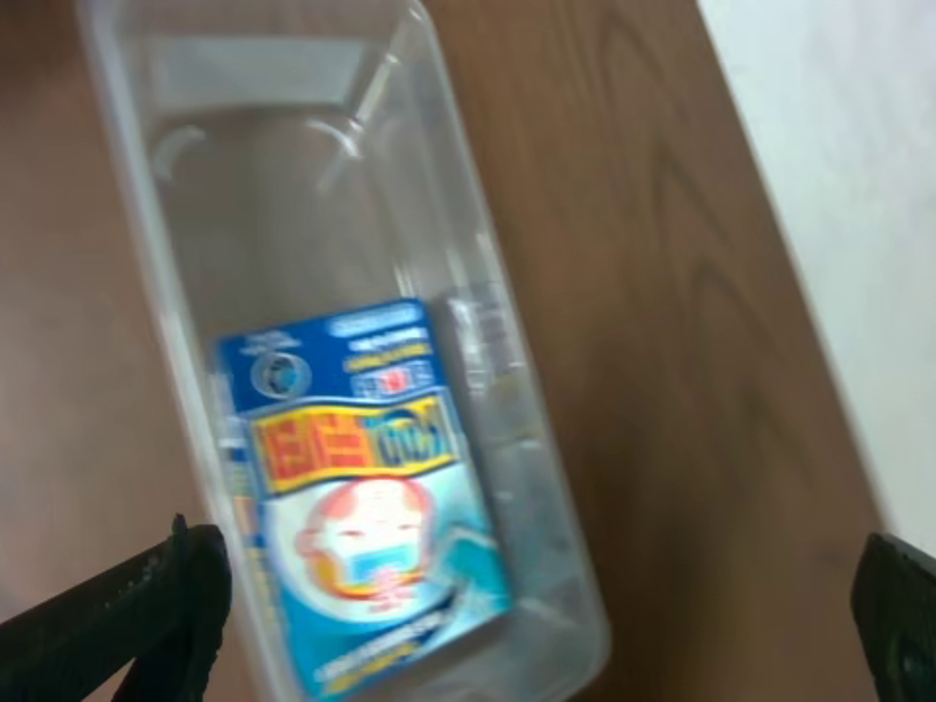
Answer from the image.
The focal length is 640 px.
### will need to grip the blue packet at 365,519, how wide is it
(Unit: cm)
10.8 centimetres

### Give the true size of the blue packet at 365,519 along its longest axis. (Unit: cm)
17.0 centimetres

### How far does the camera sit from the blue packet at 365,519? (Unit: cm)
29.9 centimetres

